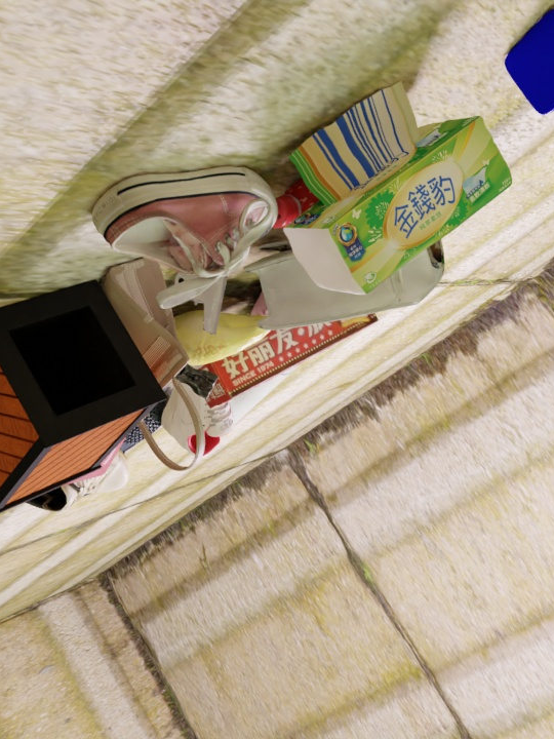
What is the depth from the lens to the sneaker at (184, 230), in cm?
84.8
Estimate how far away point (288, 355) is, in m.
1.234
